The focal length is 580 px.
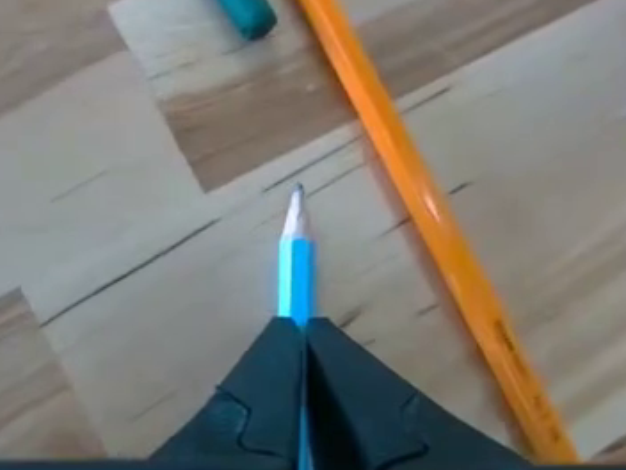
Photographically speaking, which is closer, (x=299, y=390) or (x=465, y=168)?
(x=299, y=390)

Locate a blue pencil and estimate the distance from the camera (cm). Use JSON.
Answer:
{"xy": [292, 266], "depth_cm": 11.6}

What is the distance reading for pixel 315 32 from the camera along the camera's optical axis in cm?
12.6

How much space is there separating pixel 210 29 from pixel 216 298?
5.6cm

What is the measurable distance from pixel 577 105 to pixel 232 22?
8.2cm

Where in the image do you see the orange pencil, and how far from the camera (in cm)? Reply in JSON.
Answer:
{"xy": [409, 191], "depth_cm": 12.3}

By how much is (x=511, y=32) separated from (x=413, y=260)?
5.9cm

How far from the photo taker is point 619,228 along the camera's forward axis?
139 millimetres

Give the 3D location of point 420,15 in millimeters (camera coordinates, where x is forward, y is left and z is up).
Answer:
(133, -24, 49)

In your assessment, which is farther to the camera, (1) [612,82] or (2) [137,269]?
(1) [612,82]

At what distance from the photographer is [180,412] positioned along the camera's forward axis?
110 millimetres

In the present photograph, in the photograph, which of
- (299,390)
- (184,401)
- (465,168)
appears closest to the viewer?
(299,390)

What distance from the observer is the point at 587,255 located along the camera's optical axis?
0.136 meters

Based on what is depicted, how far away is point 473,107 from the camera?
0.134 meters

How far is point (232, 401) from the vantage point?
71mm

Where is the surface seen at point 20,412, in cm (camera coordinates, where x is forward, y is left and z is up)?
(10.2, 5.5, -3.3)

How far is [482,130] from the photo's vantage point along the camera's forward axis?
134 mm

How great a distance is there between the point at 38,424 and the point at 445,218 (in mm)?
90

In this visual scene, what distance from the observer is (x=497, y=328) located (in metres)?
0.122
